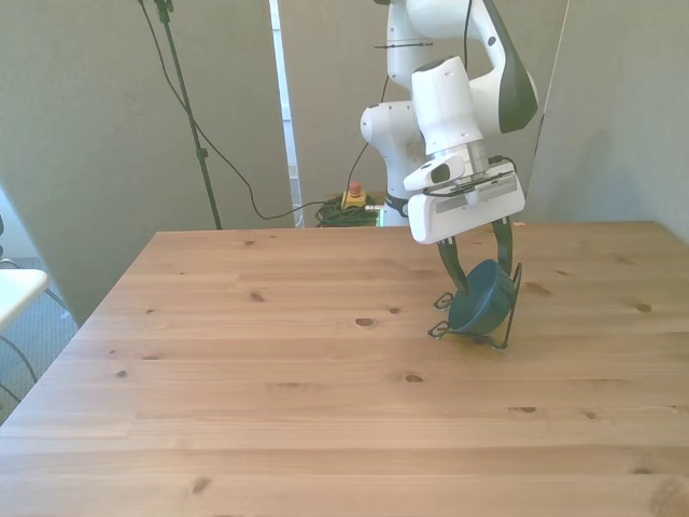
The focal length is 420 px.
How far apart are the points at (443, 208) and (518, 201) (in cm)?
13.8
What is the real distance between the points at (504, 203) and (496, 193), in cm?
2.0
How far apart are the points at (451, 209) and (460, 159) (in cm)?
7.2
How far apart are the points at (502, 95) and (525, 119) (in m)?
0.053
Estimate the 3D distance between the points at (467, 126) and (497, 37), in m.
0.186
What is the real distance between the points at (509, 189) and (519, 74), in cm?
16.7
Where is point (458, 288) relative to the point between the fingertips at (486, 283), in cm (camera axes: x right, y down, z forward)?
-4.8, 0.6, -1.4
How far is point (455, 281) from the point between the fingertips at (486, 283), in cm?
5.6
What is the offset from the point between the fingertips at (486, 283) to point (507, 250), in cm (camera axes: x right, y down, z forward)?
3.4, -5.3, -0.1
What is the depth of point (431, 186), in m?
0.597
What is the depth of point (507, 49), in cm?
65.9
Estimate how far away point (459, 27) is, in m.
0.729
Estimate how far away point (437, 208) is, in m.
0.620
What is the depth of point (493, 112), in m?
0.648
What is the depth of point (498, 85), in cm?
63.8
